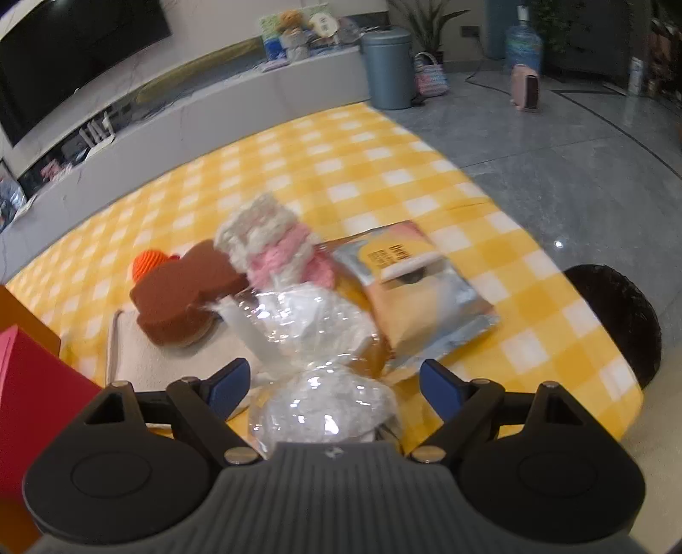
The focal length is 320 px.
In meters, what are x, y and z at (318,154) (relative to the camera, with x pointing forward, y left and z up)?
(0.376, 0.026, 0.169)

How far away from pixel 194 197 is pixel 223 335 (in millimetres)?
240

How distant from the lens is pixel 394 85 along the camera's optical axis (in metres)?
1.312

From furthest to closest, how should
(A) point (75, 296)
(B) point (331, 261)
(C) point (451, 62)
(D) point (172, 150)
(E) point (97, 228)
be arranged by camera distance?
(C) point (451, 62) → (D) point (172, 150) → (E) point (97, 228) → (A) point (75, 296) → (B) point (331, 261)

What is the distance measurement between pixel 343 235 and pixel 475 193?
0.141 meters

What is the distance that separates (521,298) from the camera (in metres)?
0.210

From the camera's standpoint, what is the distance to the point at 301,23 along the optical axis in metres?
1.248

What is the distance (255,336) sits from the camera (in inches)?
5.56

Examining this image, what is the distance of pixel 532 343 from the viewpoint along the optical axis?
18.8cm

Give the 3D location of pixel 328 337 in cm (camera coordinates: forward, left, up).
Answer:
(14.6, 0.5, -2.2)

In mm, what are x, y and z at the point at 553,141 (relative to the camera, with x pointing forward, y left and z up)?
(1073, -955, 659)

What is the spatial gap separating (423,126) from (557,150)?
0.613m

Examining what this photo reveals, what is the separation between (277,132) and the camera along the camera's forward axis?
45.5cm

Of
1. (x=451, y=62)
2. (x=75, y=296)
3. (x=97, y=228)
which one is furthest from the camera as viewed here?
(x=451, y=62)

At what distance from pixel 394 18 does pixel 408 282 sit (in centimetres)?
205.3

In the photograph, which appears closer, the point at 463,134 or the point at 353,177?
the point at 353,177

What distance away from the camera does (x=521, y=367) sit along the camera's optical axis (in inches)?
7.10

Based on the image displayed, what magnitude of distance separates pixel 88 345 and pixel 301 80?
156.7 centimetres

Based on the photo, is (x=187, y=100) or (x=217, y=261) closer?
(x=217, y=261)

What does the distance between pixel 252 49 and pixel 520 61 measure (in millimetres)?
1826

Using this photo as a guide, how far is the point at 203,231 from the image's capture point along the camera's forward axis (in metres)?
0.323

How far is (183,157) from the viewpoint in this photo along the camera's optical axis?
144.1cm

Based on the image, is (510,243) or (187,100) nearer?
(510,243)
